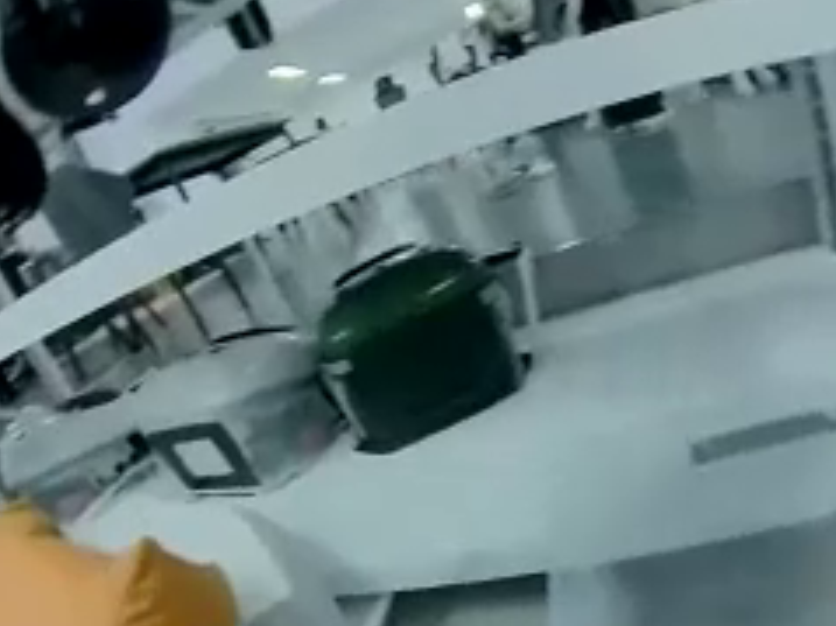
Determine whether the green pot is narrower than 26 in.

yep

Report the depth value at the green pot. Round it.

30 in

